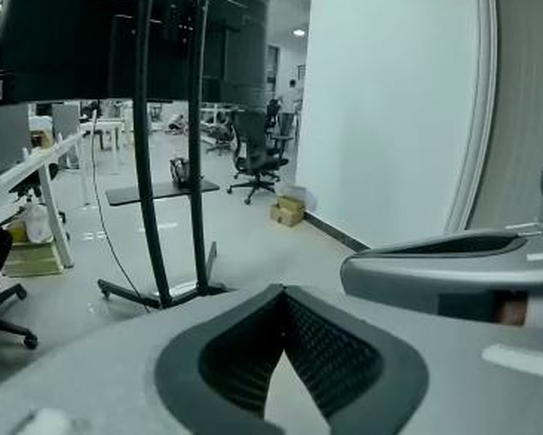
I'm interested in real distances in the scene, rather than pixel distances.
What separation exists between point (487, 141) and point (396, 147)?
20.75 inches

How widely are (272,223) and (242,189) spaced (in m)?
0.89

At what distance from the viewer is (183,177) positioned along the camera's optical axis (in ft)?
3.00

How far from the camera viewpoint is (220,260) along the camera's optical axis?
1.50m

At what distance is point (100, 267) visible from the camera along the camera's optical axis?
124.3 centimetres

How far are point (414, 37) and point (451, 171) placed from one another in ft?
2.70

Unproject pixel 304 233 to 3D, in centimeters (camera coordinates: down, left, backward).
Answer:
(14.2, -28.4, -190.7)

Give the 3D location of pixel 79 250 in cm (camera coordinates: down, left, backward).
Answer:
(28.0, 136.0, -134.1)

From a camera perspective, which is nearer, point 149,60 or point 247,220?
point 149,60

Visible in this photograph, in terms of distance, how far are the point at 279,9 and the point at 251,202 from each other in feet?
9.92

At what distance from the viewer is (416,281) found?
8.0cm

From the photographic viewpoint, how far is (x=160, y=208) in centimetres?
212.5

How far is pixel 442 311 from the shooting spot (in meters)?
0.07

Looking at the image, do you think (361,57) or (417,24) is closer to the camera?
(417,24)

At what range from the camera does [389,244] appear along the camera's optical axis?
1431 millimetres

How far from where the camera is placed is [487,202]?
3.010ft

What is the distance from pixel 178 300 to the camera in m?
1.00

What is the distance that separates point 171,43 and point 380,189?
4.690ft

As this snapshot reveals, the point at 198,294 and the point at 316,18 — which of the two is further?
the point at 316,18

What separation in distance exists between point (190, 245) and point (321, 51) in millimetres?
1866

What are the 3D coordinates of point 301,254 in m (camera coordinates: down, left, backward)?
(0.274, -0.220, -1.634)

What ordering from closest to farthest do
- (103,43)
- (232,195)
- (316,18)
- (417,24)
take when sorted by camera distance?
(103,43)
(417,24)
(316,18)
(232,195)

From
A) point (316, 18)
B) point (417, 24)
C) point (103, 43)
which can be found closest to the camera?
point (103, 43)
